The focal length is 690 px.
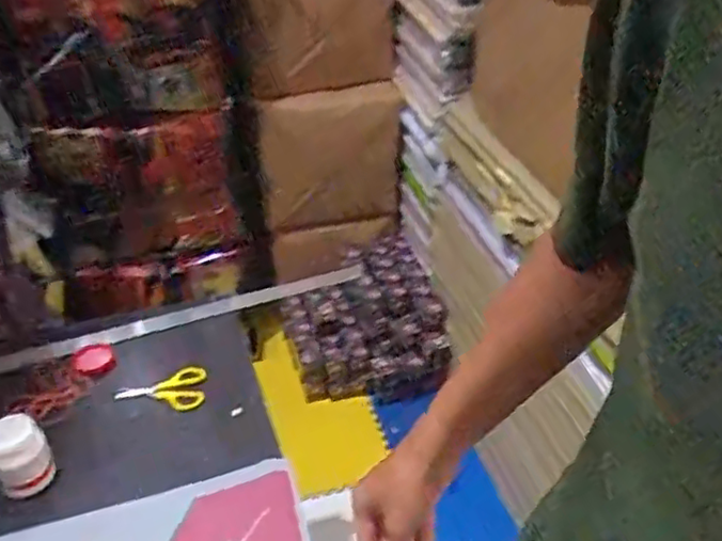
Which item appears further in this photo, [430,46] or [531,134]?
[430,46]

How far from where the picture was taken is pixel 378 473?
1.998ft

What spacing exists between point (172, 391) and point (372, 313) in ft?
2.90

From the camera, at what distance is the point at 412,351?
1.75 metres

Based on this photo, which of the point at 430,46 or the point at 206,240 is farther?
the point at 206,240

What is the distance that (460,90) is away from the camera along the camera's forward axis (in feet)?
5.33

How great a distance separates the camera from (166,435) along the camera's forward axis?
1032mm

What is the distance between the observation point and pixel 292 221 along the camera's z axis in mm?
1861

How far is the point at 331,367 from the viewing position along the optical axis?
1.77 meters

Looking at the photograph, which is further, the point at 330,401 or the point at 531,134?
the point at 330,401

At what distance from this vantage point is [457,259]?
1.74m

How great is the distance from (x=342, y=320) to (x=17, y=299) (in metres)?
0.79

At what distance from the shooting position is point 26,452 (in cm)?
75.2

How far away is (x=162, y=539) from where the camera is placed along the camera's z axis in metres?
0.75

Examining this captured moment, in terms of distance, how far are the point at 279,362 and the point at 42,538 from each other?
1.08 metres

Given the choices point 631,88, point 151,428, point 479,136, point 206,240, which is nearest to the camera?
point 631,88

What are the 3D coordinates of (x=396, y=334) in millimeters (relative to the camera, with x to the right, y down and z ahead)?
(91, 162, 1749)

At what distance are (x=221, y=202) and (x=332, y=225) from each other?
1.458 feet

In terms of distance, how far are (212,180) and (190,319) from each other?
1.800 ft

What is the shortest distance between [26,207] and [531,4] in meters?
1.05

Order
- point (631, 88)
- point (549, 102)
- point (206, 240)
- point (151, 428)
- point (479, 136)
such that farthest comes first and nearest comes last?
point (206, 240) > point (479, 136) > point (549, 102) > point (151, 428) > point (631, 88)

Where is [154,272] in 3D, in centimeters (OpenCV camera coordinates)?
(-50.7, 0.5, 169.1)

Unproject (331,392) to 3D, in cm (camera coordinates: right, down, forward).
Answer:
(-7.5, 31.2, 177.1)
